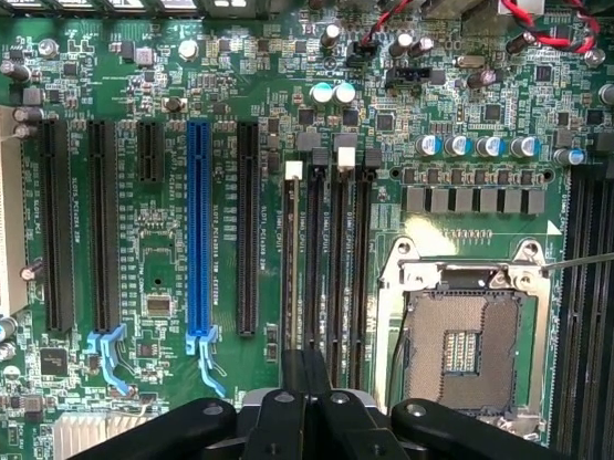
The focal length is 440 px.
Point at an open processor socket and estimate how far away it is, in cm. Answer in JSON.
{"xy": [465, 349], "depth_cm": 19.5}
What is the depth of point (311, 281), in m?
0.191
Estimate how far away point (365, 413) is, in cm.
10.0
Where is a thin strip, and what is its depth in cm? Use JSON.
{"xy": [290, 261], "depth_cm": 19.0}
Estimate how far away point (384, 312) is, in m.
0.193
